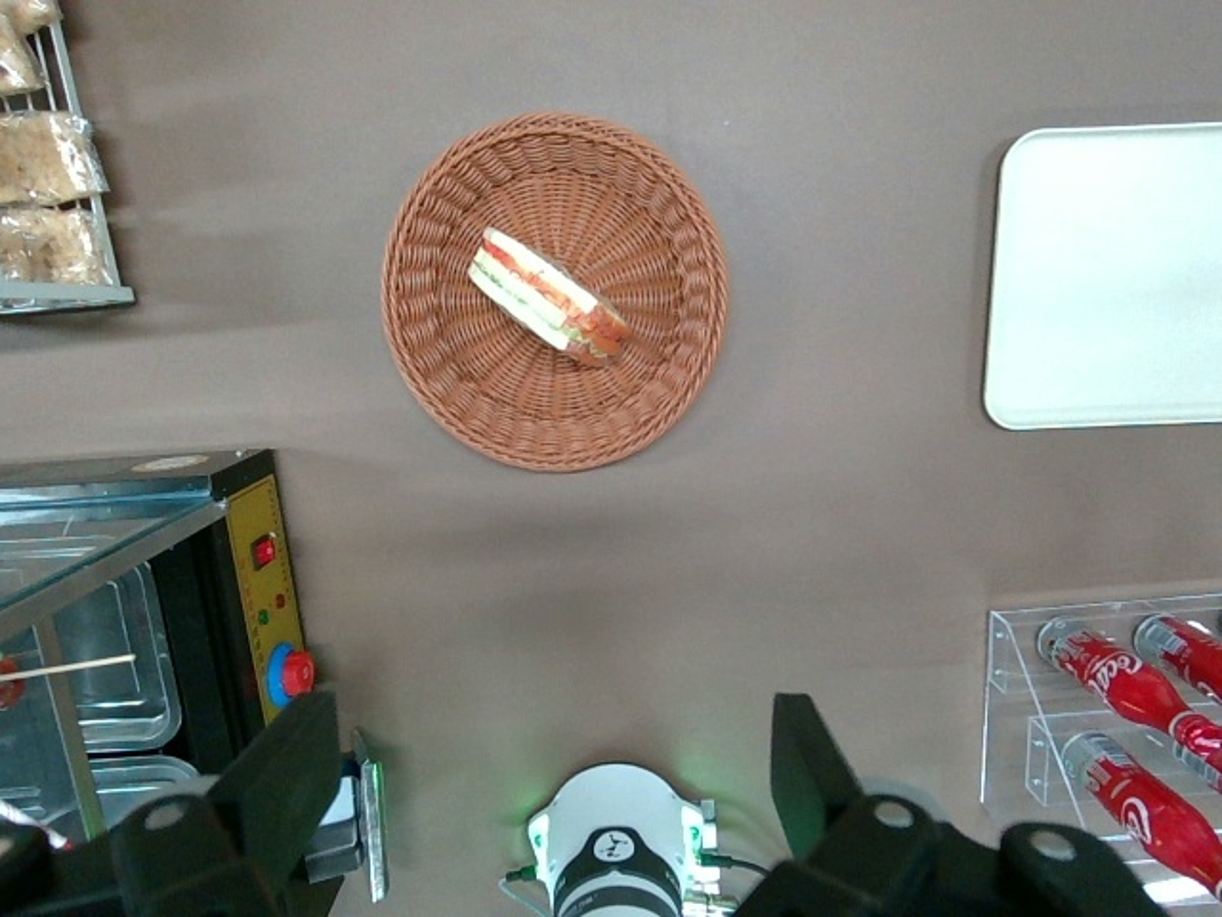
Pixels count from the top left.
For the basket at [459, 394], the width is twenty-nine centimetres.
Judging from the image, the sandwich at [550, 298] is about fifteen centimetres long.
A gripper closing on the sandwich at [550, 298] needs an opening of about five centimetres.
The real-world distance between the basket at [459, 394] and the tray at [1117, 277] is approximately sixty-one centimetres.
